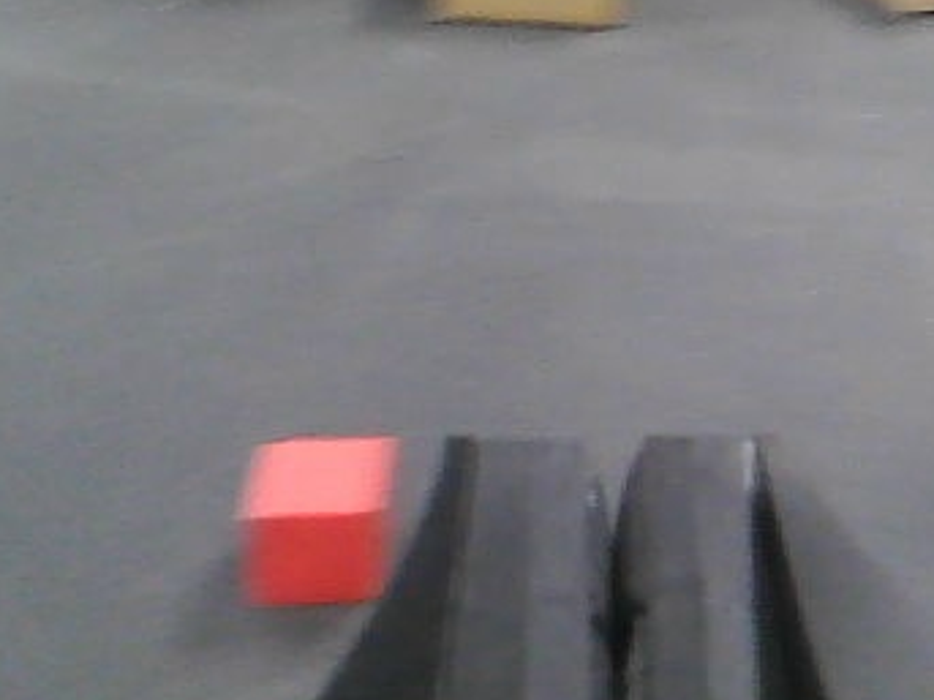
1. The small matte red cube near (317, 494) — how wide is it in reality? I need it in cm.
4.3
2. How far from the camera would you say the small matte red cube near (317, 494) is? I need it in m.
0.404
